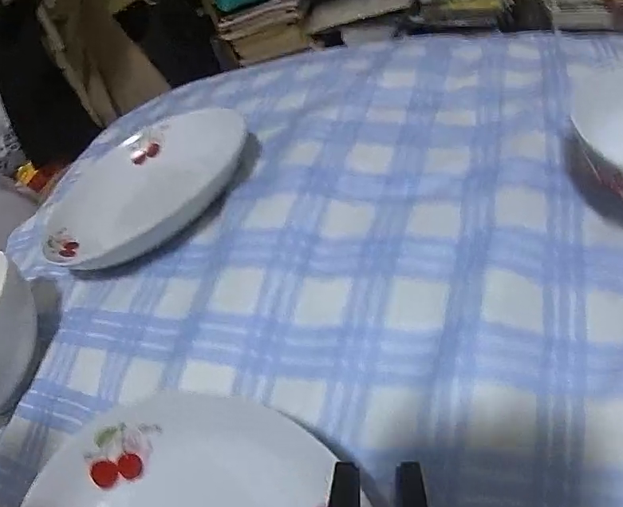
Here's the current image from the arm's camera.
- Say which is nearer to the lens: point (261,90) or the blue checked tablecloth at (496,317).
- The blue checked tablecloth at (496,317)
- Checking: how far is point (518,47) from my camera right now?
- 38.8 centimeters
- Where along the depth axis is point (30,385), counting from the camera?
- 30.0 centimeters
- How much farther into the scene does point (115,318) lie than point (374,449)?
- 11.1 centimeters
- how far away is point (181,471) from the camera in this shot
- 20.1 centimeters
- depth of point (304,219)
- 29.2 centimeters
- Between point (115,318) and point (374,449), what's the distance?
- 19.5 centimeters
